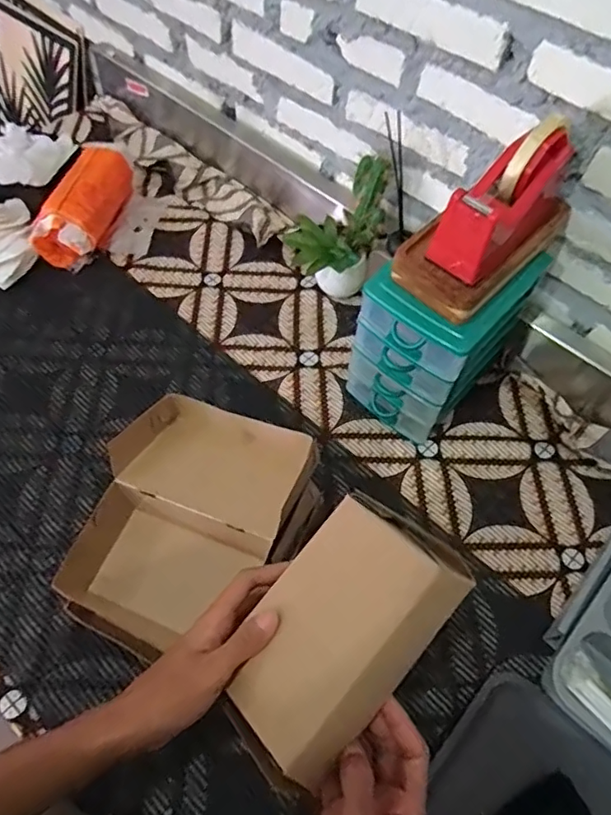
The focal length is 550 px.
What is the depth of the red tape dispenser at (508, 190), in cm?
53.5
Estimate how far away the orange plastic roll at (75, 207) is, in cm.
85.3
